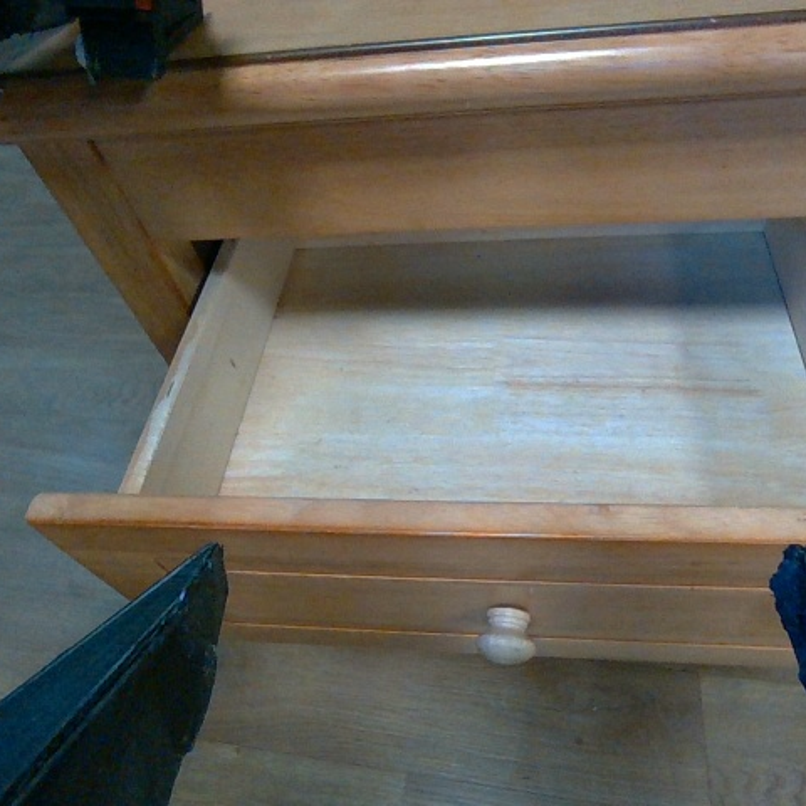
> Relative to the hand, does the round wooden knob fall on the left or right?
right
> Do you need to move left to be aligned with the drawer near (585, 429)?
no
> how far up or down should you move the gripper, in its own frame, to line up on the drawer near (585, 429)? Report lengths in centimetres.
down: 12.8 cm
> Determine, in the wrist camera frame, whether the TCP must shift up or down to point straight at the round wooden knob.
down
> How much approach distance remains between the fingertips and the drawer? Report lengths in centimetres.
about 24.7 cm
